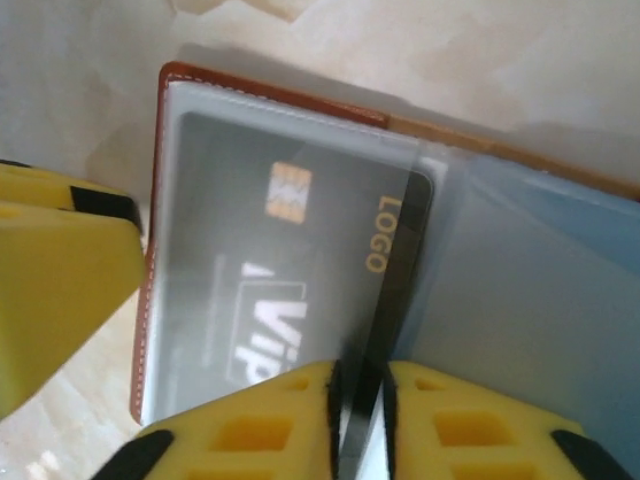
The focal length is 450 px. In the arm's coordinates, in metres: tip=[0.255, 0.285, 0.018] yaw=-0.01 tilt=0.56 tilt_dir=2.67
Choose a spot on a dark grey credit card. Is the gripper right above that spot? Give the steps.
Dark grey credit card: at (292, 266)
Spot straight below the gripper: (369, 378)
Error right in the image ≈ -0.017 m
Error up in the image ≈ 0.023 m
Image right, in the arm's axes = (cos(yaw), sin(yaw)) = (cos(-0.01), sin(-0.01)) = (1.000, -0.010)
Image up, in the arm's axes = (-sin(yaw), cos(yaw)) = (0.010, 1.000)
Move = error right × image right + error up × image up = -0.017 × (1.000, -0.010) + 0.023 × (0.010, 1.000) = (-0.017, 0.023) m
Goal = tip + move = (0.255, 0.285) + (-0.017, 0.023) = (0.238, 0.308) m
Length of the move = √((-0.017)² + 0.023²) = 0.029 m
Lined up (within 0.02 m)? 0.029 ≥ 0.02, so no
